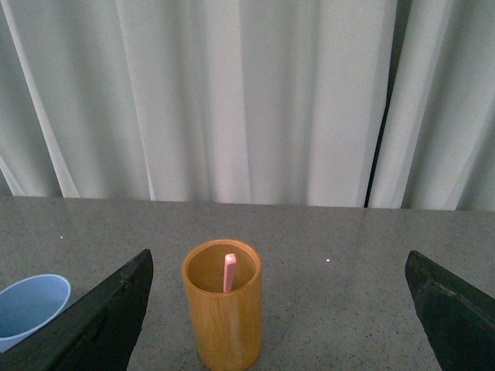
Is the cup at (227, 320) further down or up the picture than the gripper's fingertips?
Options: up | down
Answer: down
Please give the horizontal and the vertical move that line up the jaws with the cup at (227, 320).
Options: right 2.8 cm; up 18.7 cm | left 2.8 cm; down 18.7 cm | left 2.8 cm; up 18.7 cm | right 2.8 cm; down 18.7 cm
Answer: left 2.8 cm; down 18.7 cm
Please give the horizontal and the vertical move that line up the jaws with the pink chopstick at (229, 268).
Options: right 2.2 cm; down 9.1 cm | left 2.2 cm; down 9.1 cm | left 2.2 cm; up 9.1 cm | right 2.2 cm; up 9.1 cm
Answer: left 2.2 cm; down 9.1 cm
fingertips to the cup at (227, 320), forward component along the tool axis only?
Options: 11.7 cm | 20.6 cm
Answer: 11.7 cm
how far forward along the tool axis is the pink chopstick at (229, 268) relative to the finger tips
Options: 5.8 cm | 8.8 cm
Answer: 8.8 cm
